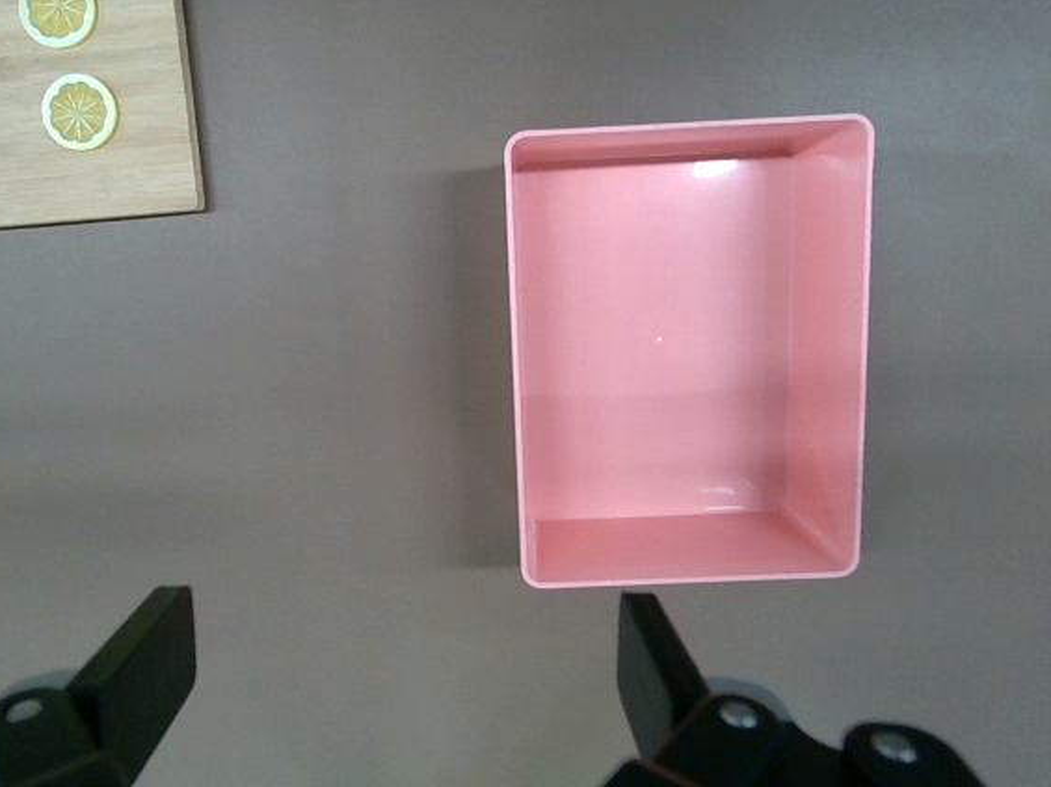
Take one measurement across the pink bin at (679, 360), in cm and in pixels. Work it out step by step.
True size ≈ 32.3 cm
Edges: (688, 123), (705, 580)
Size in the image = √((705 − 688)² + (580 − 123)²) = 457 px
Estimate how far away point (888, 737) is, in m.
0.096
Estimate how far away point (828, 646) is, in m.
0.624
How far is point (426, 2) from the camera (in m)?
0.556
